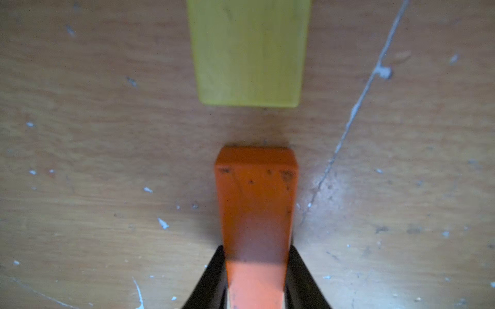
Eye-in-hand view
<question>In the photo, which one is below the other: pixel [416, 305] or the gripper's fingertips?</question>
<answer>pixel [416, 305]</answer>
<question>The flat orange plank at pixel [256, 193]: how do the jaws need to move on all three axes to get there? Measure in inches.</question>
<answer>0.0 right, then 1.9 up, then 0.5 back</answer>
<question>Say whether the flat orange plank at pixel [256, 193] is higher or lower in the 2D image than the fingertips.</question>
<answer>higher</answer>
